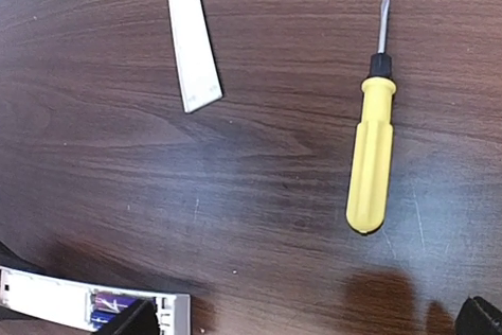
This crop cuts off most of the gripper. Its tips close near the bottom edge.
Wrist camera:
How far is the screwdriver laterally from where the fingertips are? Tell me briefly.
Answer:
Looks like 29 millimetres to the right.
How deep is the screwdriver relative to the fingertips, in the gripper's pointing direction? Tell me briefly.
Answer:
Roughly 82 millimetres.
